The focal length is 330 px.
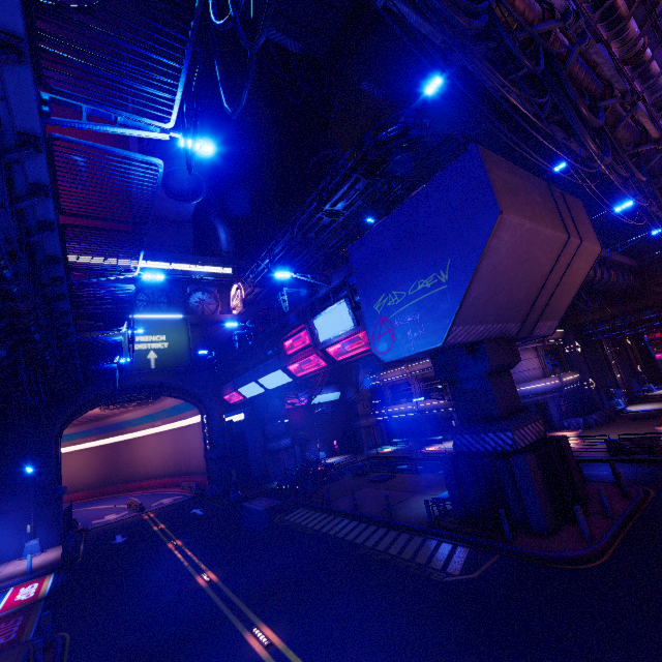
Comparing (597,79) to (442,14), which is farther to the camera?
(597,79)

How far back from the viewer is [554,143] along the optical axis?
20844 millimetres

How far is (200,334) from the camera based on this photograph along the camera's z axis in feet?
119

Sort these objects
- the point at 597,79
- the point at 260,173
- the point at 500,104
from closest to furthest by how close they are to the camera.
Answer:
the point at 597,79, the point at 500,104, the point at 260,173

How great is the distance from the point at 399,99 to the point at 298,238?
16.3 meters

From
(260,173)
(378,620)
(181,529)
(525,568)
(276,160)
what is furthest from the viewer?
(260,173)

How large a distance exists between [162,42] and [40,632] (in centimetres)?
6275

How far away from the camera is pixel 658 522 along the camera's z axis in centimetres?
1159

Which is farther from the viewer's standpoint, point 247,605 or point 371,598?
point 247,605

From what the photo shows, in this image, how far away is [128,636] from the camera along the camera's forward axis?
11.3 m

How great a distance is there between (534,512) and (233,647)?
1094cm

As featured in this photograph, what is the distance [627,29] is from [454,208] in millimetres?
10129

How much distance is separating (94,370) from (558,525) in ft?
101

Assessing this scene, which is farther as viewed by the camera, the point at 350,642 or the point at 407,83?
the point at 407,83

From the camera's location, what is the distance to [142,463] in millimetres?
49469

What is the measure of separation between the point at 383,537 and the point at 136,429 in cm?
4790

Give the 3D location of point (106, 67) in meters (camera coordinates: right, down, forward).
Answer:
(-32.62, -38.17, 48.00)

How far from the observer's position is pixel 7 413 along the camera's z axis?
85.6 ft

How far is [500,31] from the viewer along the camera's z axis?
6.87 metres

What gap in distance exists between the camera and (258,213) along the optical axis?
59.8m

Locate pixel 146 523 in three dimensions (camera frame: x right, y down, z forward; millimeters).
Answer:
(-15192, 15873, 27234)

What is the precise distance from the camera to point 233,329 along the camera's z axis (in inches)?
1521

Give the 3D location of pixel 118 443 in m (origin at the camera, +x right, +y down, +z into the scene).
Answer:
(-33.25, 17.56, 51.78)
